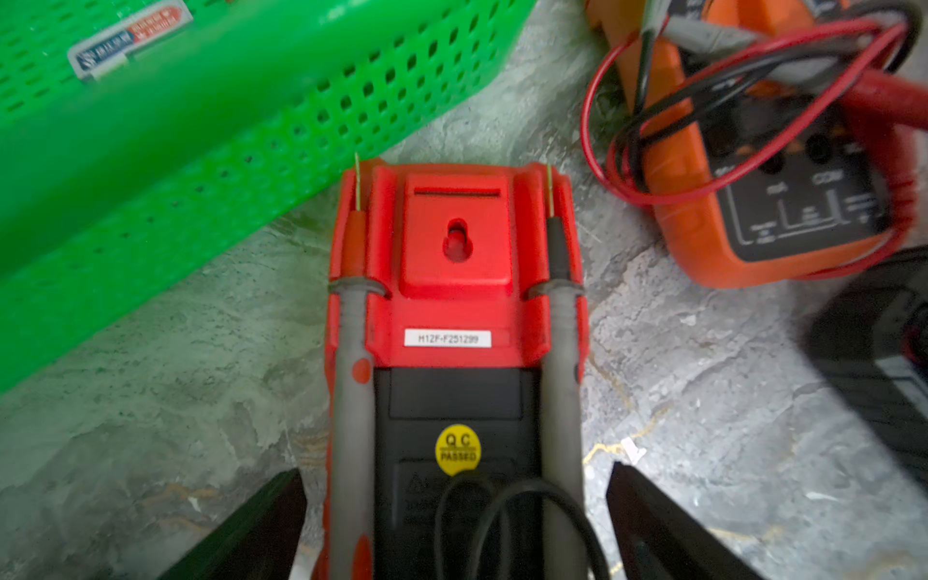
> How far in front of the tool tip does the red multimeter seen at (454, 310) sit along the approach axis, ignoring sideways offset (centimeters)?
2.0 cm
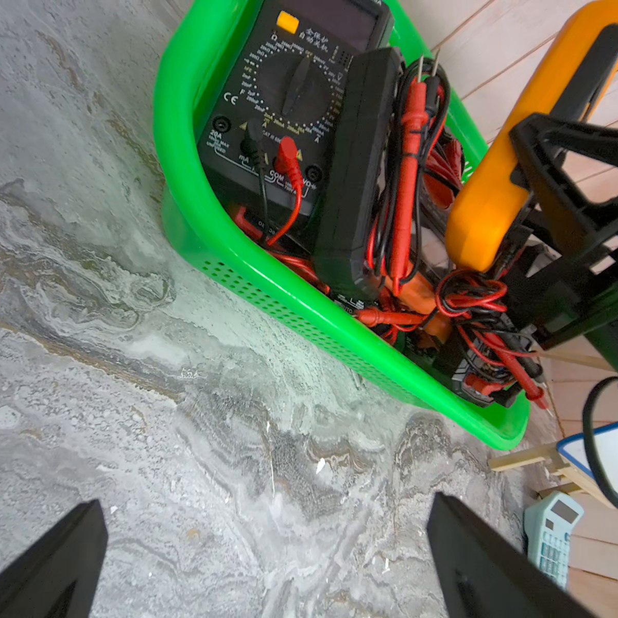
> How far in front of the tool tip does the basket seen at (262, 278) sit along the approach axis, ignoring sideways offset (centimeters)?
7.9 cm
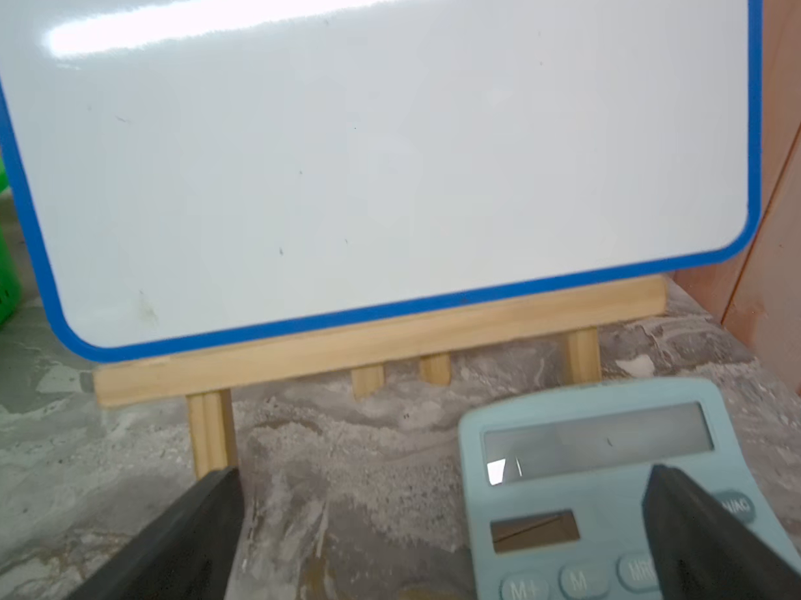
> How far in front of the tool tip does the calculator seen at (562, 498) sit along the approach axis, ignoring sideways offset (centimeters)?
5.5 cm
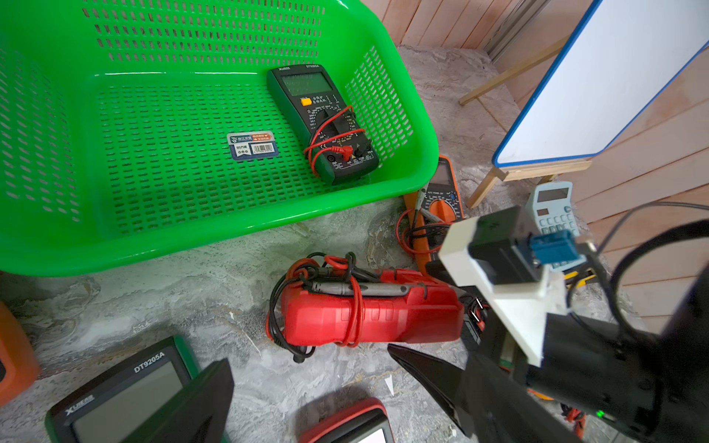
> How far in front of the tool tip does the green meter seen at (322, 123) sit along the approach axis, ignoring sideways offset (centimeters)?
25.6 cm
